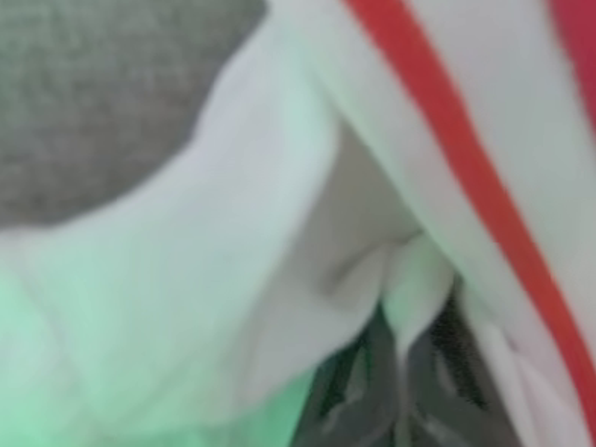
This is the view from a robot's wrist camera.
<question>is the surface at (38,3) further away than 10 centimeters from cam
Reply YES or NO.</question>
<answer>NO</answer>
